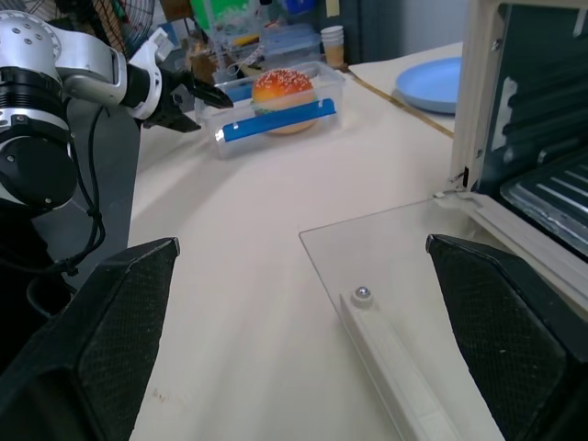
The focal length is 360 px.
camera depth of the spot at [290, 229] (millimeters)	356
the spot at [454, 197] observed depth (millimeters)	288
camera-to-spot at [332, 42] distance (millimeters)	1055
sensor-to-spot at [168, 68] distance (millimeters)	457
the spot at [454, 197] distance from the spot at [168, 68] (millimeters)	372
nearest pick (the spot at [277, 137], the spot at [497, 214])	spot at [497, 214]
